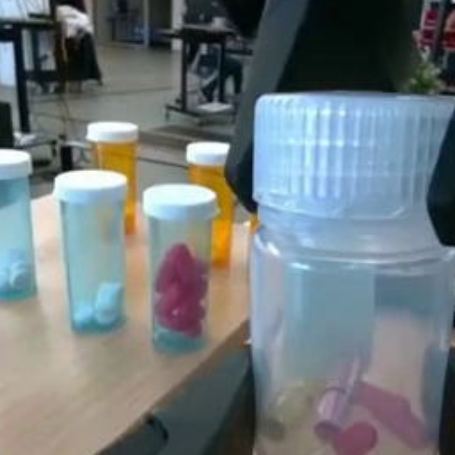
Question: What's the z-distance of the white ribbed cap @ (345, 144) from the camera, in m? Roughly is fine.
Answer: Approximately 0.08 m.

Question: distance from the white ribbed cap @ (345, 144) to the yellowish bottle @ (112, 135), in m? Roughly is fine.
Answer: About 0.27 m.

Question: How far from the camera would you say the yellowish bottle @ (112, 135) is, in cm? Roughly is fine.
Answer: Roughly 32 cm.

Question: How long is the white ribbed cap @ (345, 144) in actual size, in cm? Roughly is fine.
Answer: That's around 3 cm.

